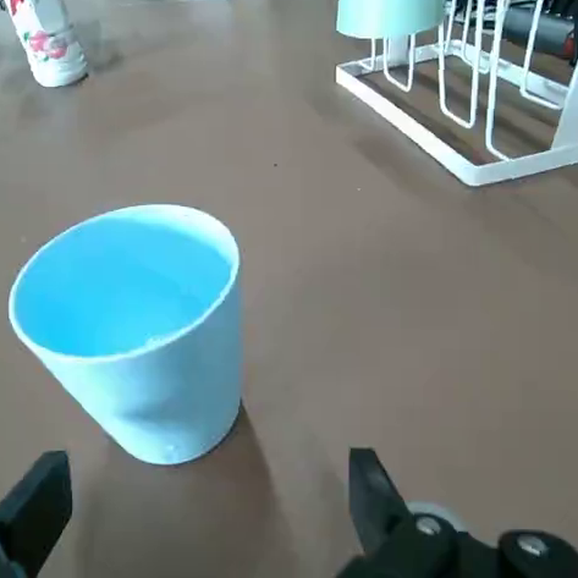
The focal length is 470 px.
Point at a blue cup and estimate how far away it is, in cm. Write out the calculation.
Location: (125, 303)
Edge pixels: (125, 209), (125, 449)
Apparent size = 449 − 209 = 240 px
Real size ≈ 9.3 cm
Distance = focal length × real size ÷ apparent size = 470 × 9.3 ÷ 240 = 18.2 cm
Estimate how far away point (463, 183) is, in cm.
31.6
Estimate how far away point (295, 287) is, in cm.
26.2
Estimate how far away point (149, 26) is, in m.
0.734
